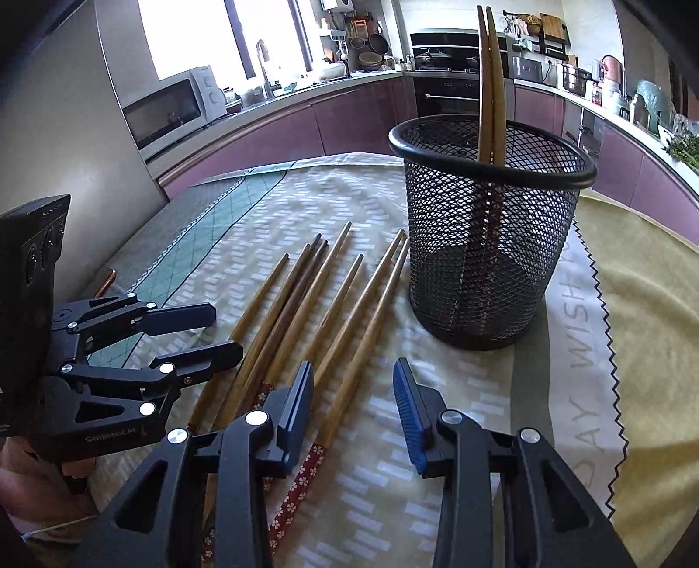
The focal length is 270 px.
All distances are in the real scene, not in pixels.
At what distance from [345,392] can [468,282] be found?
76mm

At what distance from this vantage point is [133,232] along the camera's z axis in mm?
387

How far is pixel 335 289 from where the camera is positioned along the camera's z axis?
0.576 feet

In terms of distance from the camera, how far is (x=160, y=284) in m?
0.228

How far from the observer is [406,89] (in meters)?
1.657

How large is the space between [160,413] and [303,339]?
9.1cm

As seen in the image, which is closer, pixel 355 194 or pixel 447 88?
pixel 355 194

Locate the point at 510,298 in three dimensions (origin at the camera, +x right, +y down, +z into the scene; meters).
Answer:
(0.068, -0.002, 0.100)

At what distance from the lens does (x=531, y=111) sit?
4.274 ft

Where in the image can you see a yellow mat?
(646, 328)

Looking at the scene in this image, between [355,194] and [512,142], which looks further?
[355,194]

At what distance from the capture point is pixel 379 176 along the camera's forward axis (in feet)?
0.873

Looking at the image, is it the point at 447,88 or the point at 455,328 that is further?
the point at 447,88

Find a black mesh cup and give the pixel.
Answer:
[485, 261]

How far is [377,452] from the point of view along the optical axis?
4.18 inches

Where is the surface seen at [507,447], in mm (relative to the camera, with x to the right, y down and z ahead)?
(51, 47, 67)

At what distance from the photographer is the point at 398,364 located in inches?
4.49

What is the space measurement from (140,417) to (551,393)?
0.184 meters

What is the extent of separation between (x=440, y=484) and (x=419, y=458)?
0.126 feet
